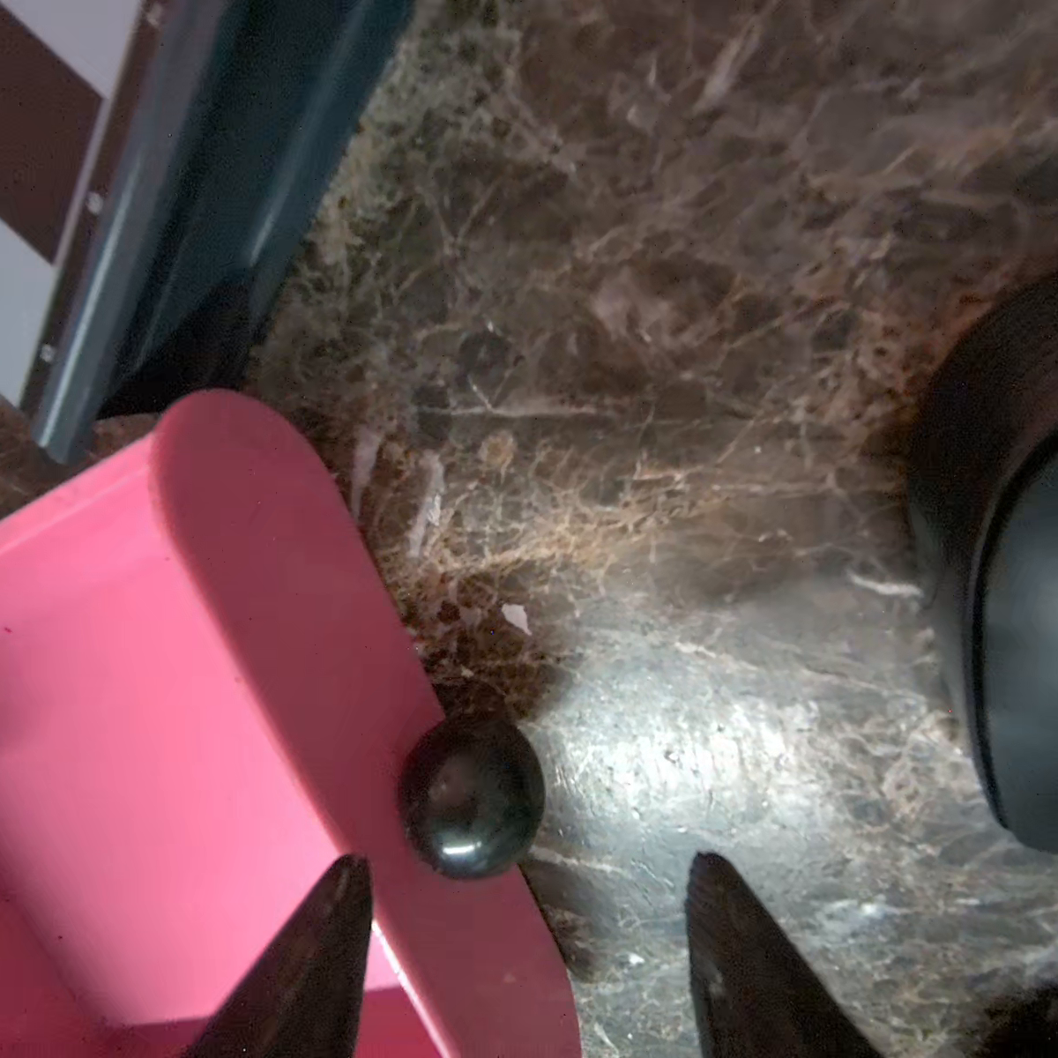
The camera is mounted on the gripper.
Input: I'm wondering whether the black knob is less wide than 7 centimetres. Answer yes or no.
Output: yes
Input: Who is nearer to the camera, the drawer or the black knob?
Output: the black knob
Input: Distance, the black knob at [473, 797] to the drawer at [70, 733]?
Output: around 13.6 centimetres
